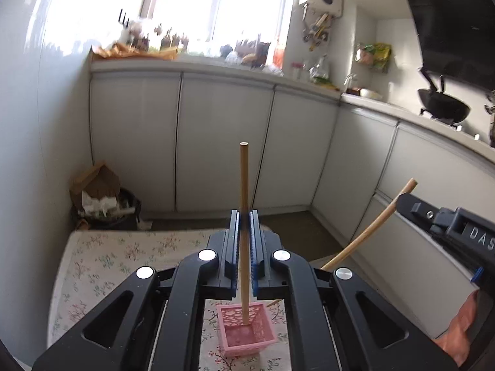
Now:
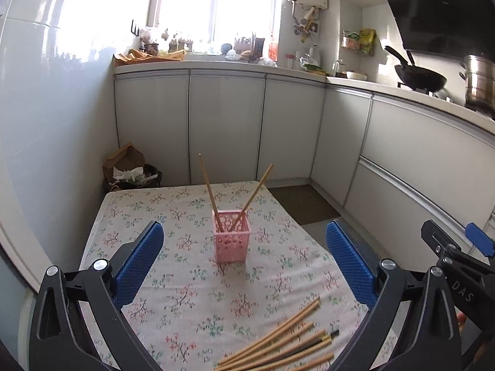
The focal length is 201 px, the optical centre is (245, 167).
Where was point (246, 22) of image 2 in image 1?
[251, 23]
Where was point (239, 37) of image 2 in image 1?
[241, 39]
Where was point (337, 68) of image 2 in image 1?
[349, 83]
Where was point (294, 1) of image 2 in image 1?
[306, 5]
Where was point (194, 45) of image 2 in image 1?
[189, 44]
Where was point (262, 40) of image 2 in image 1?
[267, 44]
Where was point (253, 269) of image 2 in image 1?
[269, 363]
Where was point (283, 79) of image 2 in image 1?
[294, 93]
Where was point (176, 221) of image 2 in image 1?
hidden
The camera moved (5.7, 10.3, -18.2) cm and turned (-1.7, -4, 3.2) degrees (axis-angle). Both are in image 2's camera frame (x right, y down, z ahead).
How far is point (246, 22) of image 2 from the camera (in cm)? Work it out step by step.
Match in image 1: (251, 23)
Lens distortion: too large to triangulate
Depth by eye ≈ 137.0 cm
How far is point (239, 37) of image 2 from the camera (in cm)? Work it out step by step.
Match in image 1: (241, 39)
Lens distortion: too large to triangulate
Depth by eye ≈ 134.1 cm
